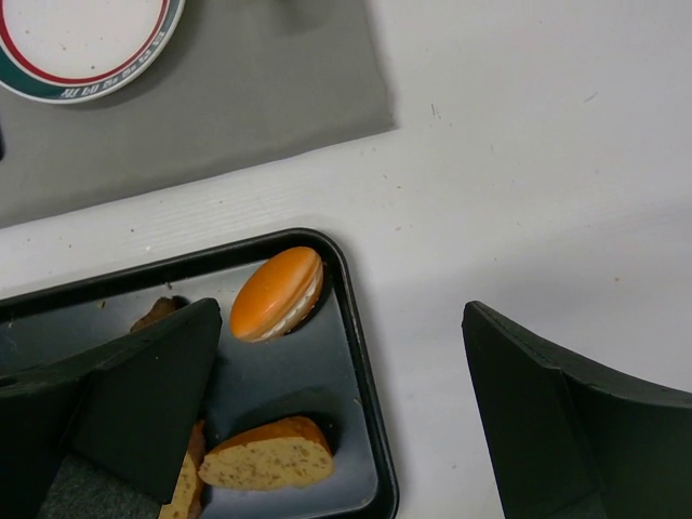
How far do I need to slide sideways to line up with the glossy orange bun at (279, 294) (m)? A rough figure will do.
0.05 m left
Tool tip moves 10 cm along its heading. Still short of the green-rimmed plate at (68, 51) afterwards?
Yes
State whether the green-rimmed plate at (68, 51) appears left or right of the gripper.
Left
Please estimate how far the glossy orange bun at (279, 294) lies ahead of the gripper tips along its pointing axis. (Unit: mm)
Around 87 mm
